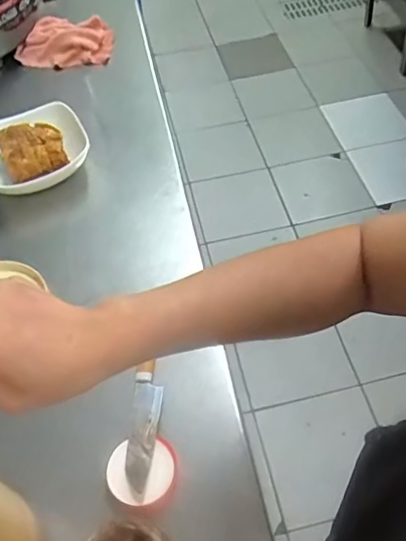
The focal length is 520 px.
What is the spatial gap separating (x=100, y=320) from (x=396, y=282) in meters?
0.205

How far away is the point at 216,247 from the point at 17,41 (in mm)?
908

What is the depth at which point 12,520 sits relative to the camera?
423mm

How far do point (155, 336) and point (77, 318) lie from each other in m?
0.047

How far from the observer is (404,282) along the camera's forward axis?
361 millimetres

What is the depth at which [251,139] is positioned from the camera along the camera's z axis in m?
2.131

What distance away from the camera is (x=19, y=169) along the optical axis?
69.0cm

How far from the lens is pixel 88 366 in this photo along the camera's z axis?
0.996 feet

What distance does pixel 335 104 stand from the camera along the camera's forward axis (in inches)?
83.56

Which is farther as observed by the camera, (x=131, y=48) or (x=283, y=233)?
(x=283, y=233)

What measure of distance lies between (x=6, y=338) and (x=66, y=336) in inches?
1.33

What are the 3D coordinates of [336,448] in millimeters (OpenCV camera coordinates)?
(341, 455, 1323)

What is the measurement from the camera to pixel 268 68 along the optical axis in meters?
2.446

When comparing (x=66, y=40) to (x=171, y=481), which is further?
(x=66, y=40)

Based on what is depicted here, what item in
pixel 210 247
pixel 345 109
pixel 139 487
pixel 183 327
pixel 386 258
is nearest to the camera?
pixel 183 327

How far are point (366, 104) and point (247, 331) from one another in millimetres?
2028

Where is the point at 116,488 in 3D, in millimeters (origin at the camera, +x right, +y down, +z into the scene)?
(-74, 189, 458)

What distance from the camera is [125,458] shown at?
470mm

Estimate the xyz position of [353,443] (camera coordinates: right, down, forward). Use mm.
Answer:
(384, 442, 1322)

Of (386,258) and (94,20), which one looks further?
(94,20)

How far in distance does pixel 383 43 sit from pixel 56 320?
7.785ft

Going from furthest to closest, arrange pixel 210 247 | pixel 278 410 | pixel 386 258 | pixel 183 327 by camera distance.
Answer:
pixel 210 247 > pixel 278 410 > pixel 386 258 > pixel 183 327

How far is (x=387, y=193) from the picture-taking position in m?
1.810
